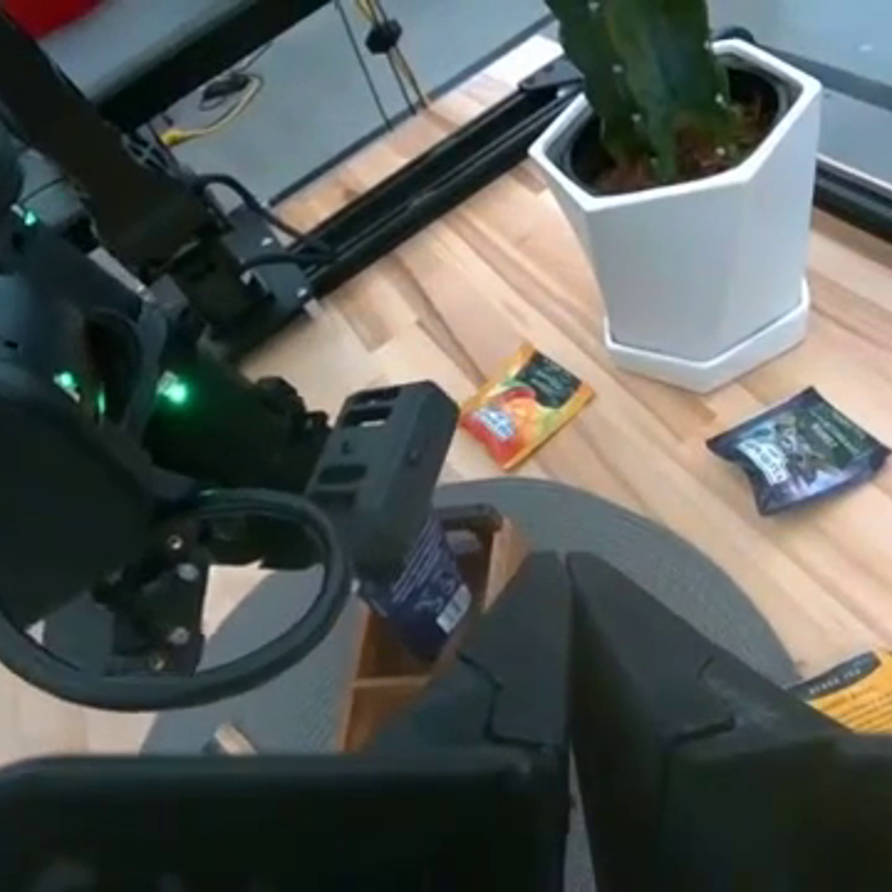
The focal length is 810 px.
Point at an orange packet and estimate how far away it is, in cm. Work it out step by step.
Position in the image: (536, 395)
Endpoints: (482, 443), (564, 367)
Size in the image = sqrt((564 - 482)^2 + (443 - 367)^2) = 112 px
Real size: about 7.3 cm
Depth = focal length * real size / size in the image = 810 * 7.3 / 112 = 52.8 cm
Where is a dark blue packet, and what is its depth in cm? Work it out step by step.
Position in the image: (422, 605)
Endpoints: (392, 629), (455, 566)
Size in the image = sqrt((455 - 392)^2 + (629 - 566)^2) = 89 px
Real size: about 4.0 cm
Depth = focal length * real size / size in the image = 810 * 4.0 / 89 = 36.4 cm
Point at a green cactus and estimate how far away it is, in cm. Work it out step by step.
Position in the image: (635, 40)
Endpoints: (588, 97), (714, 62)
Size in the image = sqrt((714 - 588)^2 + (97 - 62)^2) = 131 px
Real size: about 6.0 cm
Depth = focal length * real size / size in the image = 810 * 6.0 / 131 = 37.1 cm
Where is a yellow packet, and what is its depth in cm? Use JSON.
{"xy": [868, 692], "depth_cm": 33.2}
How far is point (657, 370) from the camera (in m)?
0.474
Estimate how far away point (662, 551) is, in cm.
41.6
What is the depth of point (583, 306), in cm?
55.3
